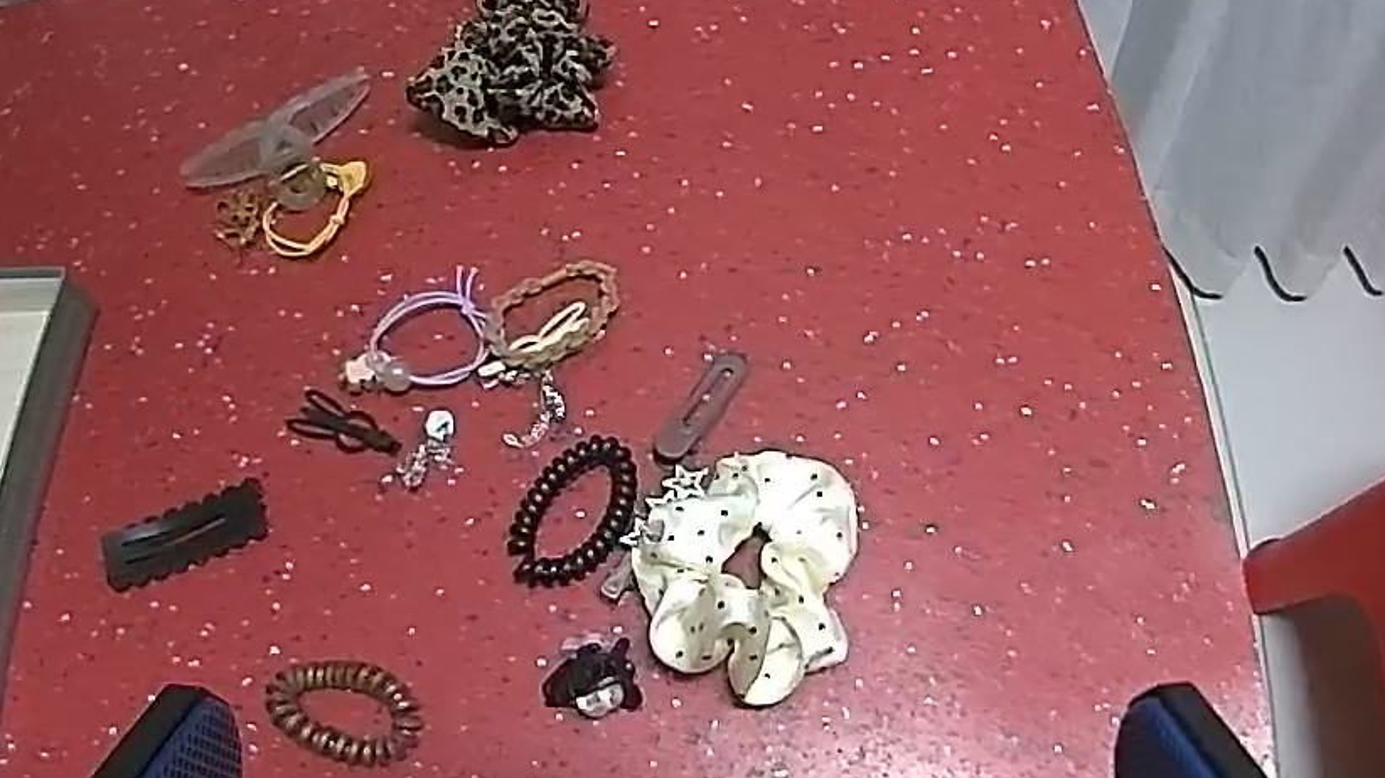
Considering the location of the white dotted scrunchie at (770, 632), what displacement along the camera's left/right, up/down and forward/back would the black hair clip at (593, 684) need to reach it? [centimetres] Use signs: + is right and down and forward. -> [+5.9, -2.3, -2.1]
Quick one: the white dotted scrunchie wider than 3.3 centimeters? True or false? -> true
